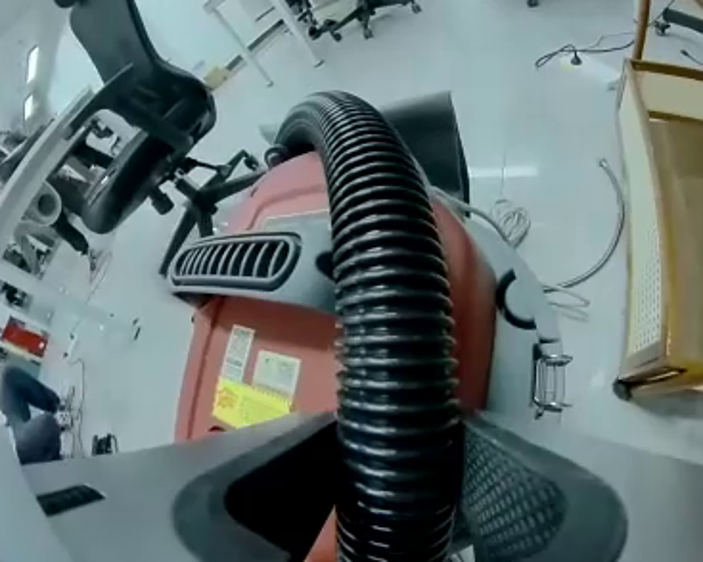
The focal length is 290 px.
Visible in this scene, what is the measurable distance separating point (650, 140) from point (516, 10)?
1.36 metres

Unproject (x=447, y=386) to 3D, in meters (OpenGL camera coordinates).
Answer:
(0.027, -0.030, -0.077)

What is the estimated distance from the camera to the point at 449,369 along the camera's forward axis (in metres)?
0.08

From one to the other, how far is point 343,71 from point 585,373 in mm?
1733

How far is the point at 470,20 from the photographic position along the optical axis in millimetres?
1107

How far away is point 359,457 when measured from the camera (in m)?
0.08

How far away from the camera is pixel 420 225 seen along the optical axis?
0.08m

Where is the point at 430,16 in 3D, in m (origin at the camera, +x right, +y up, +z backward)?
(0.422, 1.624, -1.340)

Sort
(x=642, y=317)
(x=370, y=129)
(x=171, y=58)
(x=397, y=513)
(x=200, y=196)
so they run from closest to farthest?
(x=397, y=513) < (x=370, y=129) < (x=642, y=317) < (x=200, y=196) < (x=171, y=58)

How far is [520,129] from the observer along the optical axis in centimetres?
65.6

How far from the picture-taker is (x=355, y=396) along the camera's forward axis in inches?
3.14

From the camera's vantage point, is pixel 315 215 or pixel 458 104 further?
pixel 458 104

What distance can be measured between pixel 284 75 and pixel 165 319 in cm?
186.9

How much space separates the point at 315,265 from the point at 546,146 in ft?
2.55

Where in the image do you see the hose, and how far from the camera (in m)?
(387,284), 0.079 m

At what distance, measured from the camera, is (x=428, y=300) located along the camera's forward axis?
0.258ft

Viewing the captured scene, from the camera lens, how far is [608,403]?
1.122 ft

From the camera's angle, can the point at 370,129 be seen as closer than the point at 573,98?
Yes
